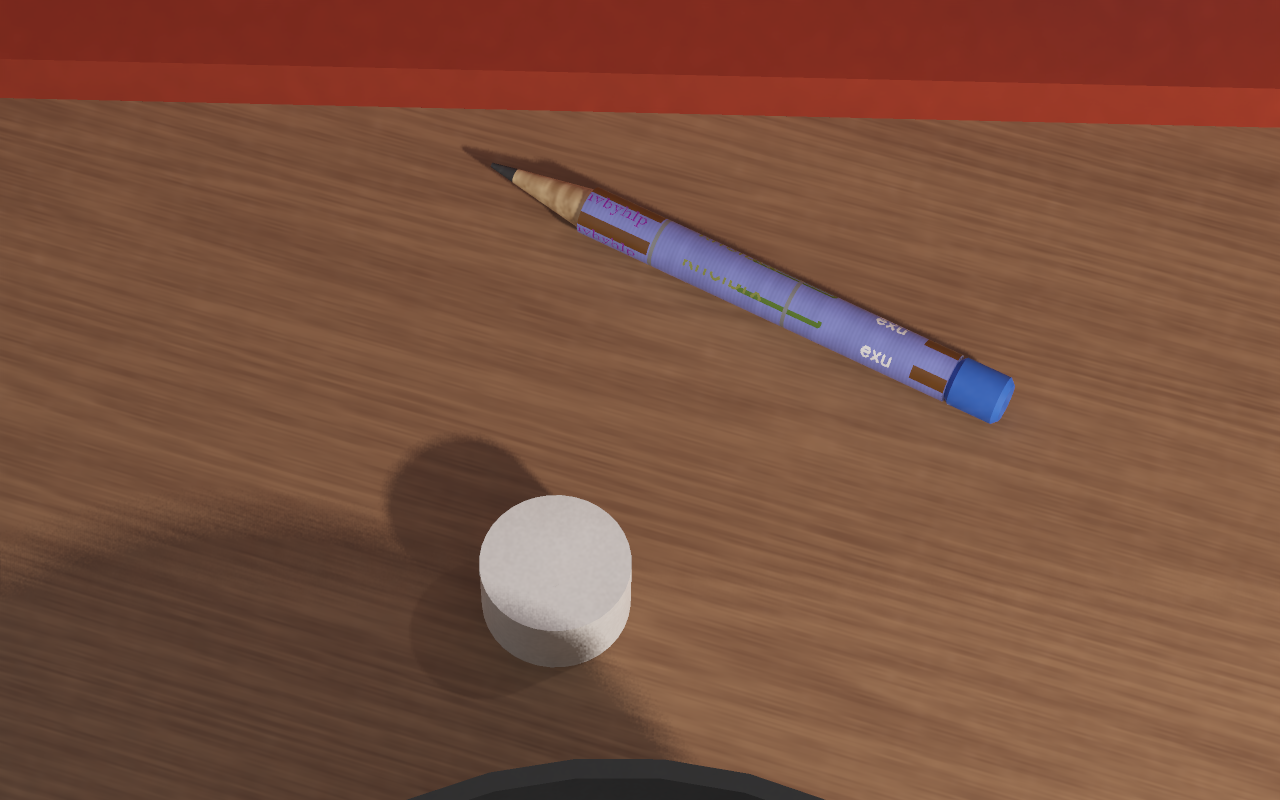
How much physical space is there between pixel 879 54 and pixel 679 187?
0.04 metres

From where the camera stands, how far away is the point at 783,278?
1.645 feet

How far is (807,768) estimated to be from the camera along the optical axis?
464mm

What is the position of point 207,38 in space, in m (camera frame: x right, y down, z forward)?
(-0.079, -0.066, 0.522)

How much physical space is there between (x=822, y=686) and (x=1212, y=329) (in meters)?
0.10

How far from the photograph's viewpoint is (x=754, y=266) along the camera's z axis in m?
0.50

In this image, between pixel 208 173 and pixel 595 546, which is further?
pixel 208 173

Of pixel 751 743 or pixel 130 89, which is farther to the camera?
pixel 130 89

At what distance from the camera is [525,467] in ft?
1.61

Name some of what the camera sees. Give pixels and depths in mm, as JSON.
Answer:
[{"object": "cap", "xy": [555, 580], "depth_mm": 465}]

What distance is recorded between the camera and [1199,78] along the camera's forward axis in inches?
20.49

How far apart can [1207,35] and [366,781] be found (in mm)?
205

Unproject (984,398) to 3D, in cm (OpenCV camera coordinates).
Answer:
(5.9, 0.0, 49.1)

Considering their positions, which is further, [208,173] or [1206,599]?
[208,173]

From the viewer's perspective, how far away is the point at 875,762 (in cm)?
46.5

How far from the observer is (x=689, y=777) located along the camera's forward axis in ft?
1.34

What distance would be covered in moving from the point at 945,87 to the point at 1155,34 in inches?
1.59

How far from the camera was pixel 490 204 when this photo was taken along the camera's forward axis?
0.52m
